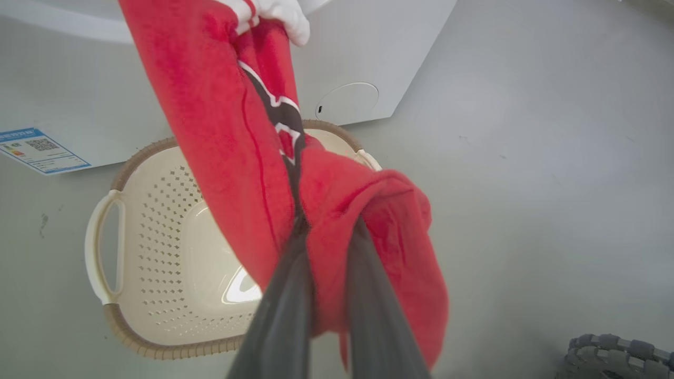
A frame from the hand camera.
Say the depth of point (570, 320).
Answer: 442 millimetres
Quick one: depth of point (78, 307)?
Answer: 357 millimetres
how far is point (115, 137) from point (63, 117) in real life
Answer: 65 millimetres
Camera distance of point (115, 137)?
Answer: 363 millimetres
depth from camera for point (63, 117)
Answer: 303 millimetres
